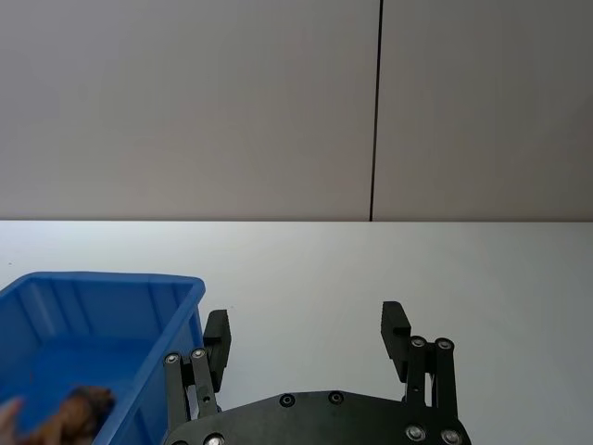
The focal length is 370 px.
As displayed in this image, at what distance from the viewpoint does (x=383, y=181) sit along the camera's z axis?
1.807 ft

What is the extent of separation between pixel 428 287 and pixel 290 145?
0.275m

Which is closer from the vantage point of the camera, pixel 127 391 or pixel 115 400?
pixel 127 391

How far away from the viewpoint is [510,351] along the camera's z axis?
32.7 cm

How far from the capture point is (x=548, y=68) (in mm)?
463

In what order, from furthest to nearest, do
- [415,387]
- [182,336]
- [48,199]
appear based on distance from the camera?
1. [48,199]
2. [182,336]
3. [415,387]

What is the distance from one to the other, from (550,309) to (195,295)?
0.360m

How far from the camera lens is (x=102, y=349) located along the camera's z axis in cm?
34.1

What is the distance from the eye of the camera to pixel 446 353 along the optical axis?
14.3 centimetres

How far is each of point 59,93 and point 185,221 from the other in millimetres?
258

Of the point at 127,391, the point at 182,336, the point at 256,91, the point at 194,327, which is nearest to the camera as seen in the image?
the point at 127,391

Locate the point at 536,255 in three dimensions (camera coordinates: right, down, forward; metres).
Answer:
(0.311, 0.042, 0.467)

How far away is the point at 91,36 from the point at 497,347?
0.612 metres

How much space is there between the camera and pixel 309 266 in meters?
0.463

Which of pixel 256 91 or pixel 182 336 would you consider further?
pixel 256 91

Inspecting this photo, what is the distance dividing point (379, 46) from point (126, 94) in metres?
0.358

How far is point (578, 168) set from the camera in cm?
51.7

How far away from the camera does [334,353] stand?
33.5 centimetres

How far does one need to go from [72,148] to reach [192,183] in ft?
0.629

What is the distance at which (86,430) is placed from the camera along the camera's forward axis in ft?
0.798

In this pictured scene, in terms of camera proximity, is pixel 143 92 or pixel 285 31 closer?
pixel 285 31

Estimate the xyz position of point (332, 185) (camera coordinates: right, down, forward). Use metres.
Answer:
(0.057, -0.057, 0.560)

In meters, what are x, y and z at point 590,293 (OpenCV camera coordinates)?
(0.325, 0.077, 0.398)
